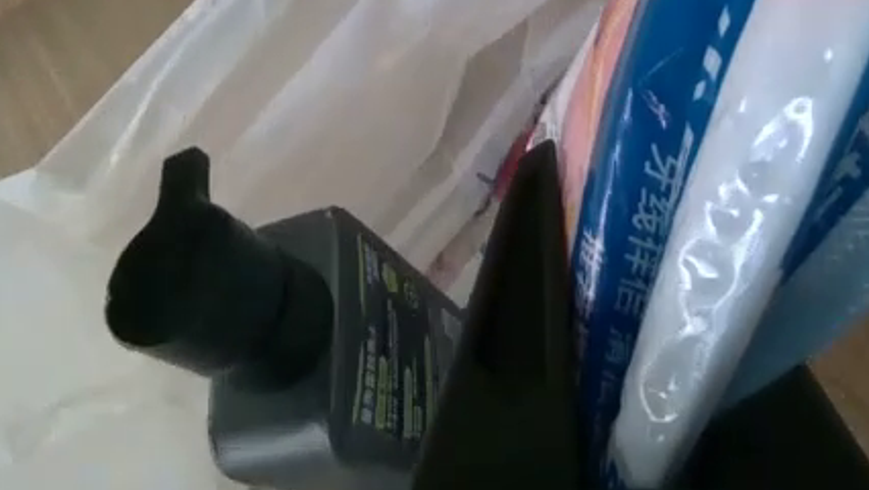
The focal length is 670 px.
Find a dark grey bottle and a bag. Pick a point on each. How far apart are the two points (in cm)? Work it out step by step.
Dark grey bottle: pixel (286, 309), depth: about 14.3 cm
Bag: pixel (355, 68), depth: about 26.9 cm
Gap across the image: about 8.0 cm
Depth gap = 26.9 - 14.3 = 12.6 cm
Total distance = sqrt(gap across the image^2 + depth gap^2) = sqrt(8.0^2 + 12.6^2) = 14.9 cm
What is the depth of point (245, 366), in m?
0.15
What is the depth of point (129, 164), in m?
0.25
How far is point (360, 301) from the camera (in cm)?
16.2
